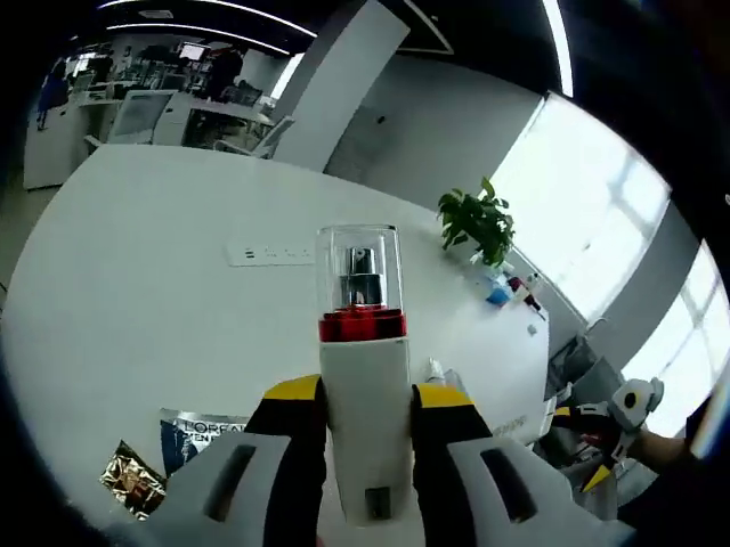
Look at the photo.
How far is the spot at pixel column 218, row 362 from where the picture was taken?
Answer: 21.5 cm.
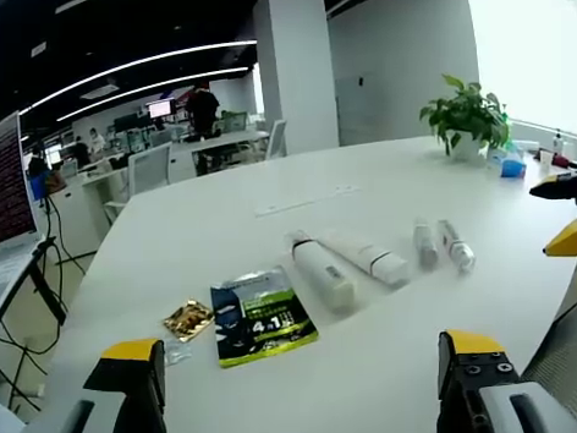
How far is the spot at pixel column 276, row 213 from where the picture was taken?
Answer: 61.4 cm.
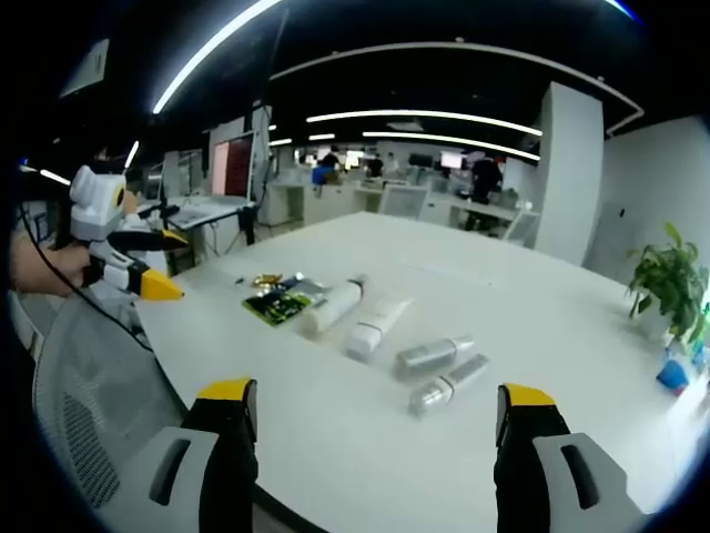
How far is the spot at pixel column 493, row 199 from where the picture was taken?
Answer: 322.0 cm.
